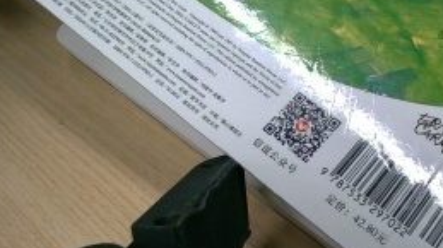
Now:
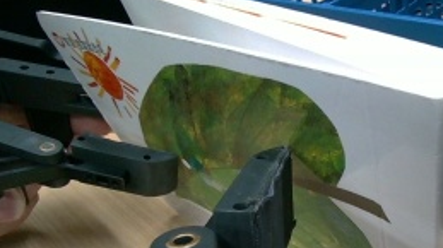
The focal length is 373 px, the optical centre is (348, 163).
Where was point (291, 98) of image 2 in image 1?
out of view
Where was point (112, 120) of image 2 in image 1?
out of view
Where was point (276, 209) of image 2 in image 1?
on the gripper
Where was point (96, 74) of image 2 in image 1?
out of view
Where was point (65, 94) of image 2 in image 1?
out of view
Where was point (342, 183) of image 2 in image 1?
moved
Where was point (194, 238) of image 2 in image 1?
on the gripper
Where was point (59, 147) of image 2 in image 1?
moved
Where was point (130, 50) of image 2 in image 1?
out of view
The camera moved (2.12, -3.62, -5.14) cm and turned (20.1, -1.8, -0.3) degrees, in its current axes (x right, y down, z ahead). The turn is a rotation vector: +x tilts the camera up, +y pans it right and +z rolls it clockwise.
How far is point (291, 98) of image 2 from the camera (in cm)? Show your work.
Match in image 1: out of view, so can't triangulate
Depth ≈ 8.6 cm
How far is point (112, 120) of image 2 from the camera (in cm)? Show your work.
Match in image 1: out of view, so can't triangulate
Depth ≈ 19.0 cm
